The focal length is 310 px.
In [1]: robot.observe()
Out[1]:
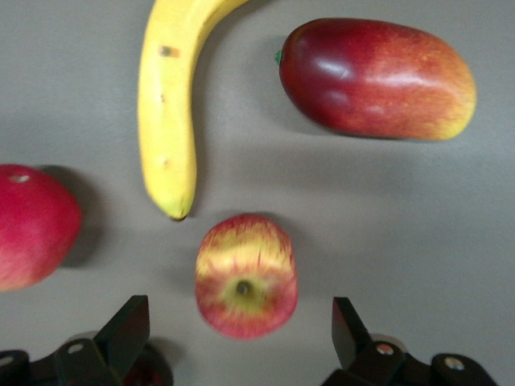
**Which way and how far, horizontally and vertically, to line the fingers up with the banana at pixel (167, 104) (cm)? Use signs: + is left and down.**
[+4.5, -11.5]

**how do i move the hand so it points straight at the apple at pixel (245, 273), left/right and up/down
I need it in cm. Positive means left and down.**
[-0.2, -1.8]

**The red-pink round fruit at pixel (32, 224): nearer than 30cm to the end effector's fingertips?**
Yes.

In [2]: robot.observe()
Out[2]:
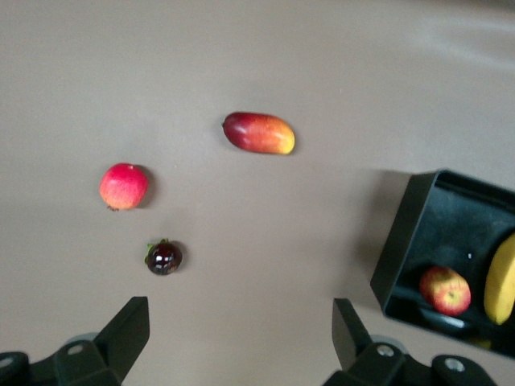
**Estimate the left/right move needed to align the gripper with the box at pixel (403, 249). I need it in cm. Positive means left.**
-23.2

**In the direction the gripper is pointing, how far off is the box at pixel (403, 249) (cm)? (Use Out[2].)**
31.4

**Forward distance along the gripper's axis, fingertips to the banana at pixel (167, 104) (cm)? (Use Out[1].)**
3.3

